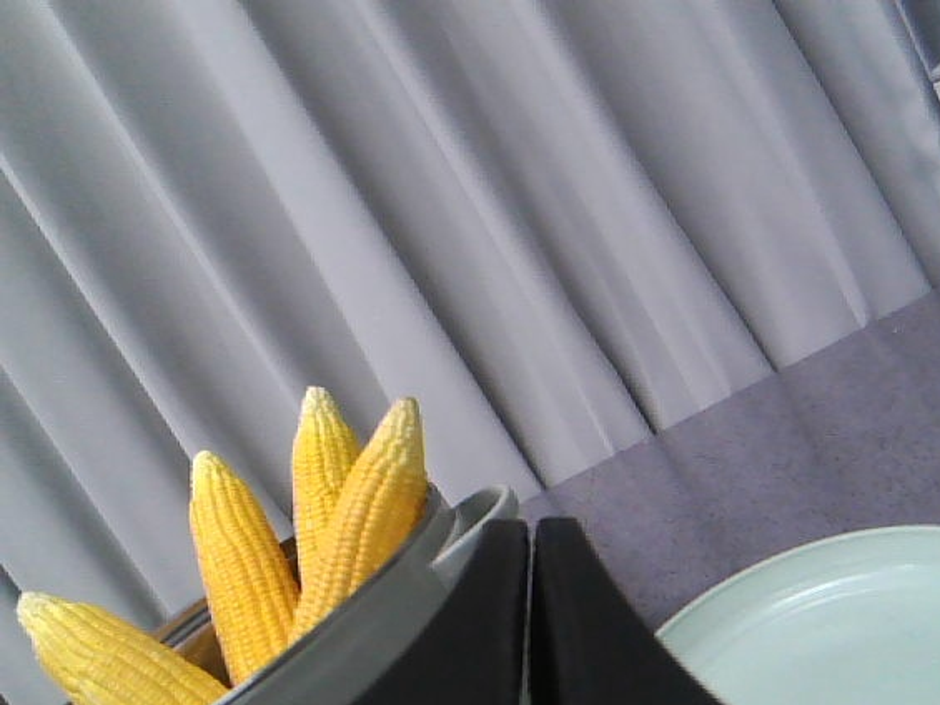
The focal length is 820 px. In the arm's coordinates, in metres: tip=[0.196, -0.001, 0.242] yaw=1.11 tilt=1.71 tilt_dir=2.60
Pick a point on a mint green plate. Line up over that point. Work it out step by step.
Mint green plate: at (895, 655)
Going straight down, the gripper lands: below the picture
Offset right in the picture: about 0.072 m
Offset up in the picture: about 0.184 m
Picture right, in the arm's axes = (cos(yaw), sin(yaw)) = (cos(1.11), sin(1.11)) = (0.445, 0.896)
Picture up, in the arm's axes = (-sin(yaw), cos(yaw)) = (-0.896, 0.445)
Move = offset right * picture right + offset up * picture up = 0.072 * (0.445, 0.896) + 0.184 * (-0.896, 0.445) = (-0.133, 0.146) m
Target = tip + move = (0.196, -0.001) + (-0.133, 0.146) = (0.063, 0.145) m
Length of the move = sqrt((-0.133)^2 + 0.146^2) = 0.197 m
Lined up to begin with (within 0.02 m)? 0.197 >= 0.02, so no
